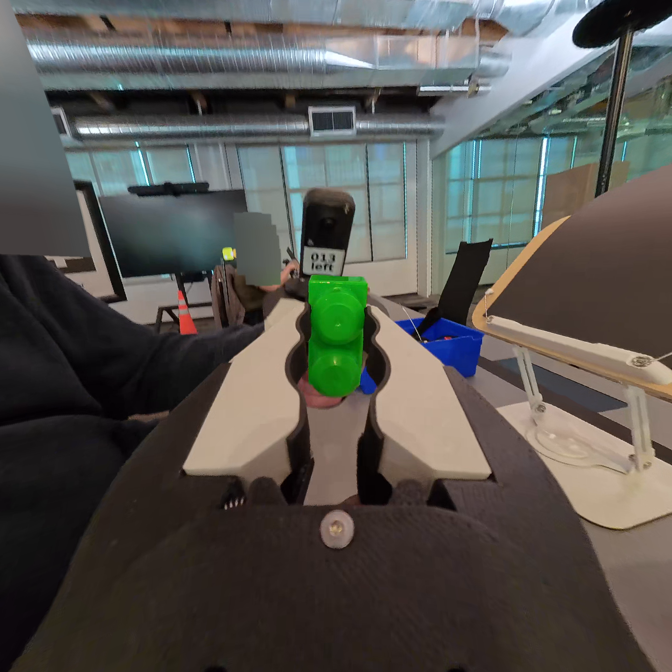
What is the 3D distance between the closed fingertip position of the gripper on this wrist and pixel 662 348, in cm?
32.3

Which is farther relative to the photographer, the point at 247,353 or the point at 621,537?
the point at 621,537

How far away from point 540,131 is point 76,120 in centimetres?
679.8

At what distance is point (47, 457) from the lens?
10.03 inches

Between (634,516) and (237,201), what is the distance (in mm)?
4121

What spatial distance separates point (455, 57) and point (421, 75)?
0.358 m

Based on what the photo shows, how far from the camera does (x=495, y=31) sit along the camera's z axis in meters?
3.153

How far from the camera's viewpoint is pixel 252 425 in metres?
0.073

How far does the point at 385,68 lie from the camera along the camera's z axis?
2915mm

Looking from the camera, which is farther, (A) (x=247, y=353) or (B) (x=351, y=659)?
(A) (x=247, y=353)

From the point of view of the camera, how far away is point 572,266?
0.391m

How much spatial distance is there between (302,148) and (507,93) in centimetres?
301.8

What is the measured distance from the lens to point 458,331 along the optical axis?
0.703 m

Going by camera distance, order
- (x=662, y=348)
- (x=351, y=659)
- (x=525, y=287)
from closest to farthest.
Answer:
(x=351, y=659), (x=662, y=348), (x=525, y=287)

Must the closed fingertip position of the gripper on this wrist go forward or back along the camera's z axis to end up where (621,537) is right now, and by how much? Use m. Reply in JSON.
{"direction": "forward", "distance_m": 0.129}

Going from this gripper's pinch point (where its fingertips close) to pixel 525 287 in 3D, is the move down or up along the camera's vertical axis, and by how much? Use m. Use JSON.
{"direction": "up", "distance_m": 0.059}

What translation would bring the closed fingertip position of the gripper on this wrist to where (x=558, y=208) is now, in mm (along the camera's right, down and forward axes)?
(2643, -1497, 3199)

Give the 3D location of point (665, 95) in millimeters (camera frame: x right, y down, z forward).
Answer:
(3853, -2820, 3300)

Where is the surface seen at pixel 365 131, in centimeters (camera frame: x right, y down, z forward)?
(44.2, -309.0, 426.6)

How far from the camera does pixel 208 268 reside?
3693mm

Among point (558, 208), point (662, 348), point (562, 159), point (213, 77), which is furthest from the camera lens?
point (562, 159)

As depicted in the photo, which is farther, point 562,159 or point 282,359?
point 562,159

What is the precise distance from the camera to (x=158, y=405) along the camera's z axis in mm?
391

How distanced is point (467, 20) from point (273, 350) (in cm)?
466.3

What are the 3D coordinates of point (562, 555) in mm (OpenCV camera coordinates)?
(40, 39, 50)

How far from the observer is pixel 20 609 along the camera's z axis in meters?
0.208

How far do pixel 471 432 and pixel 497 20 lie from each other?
3957mm
